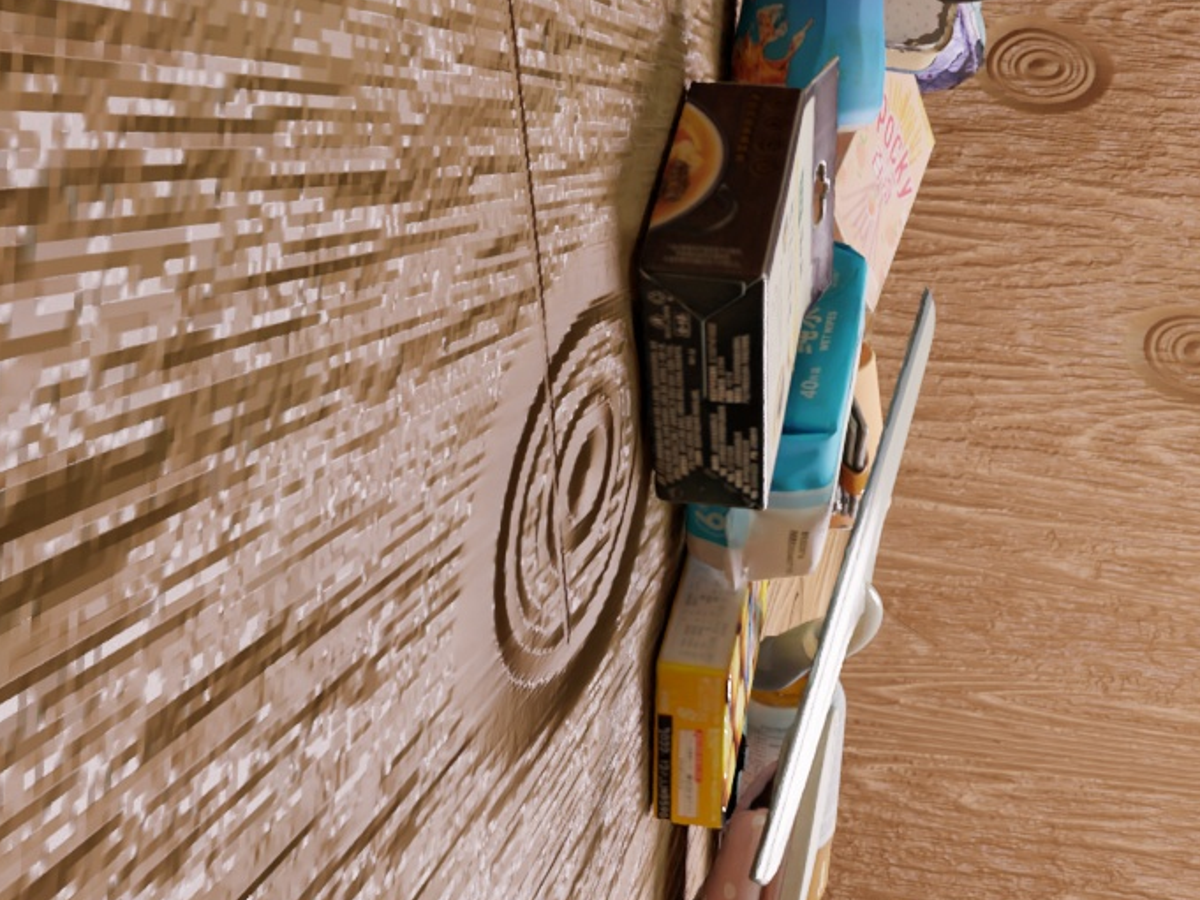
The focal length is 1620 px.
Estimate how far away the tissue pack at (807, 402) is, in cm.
67.6
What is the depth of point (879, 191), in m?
0.901
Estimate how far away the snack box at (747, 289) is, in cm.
57.6
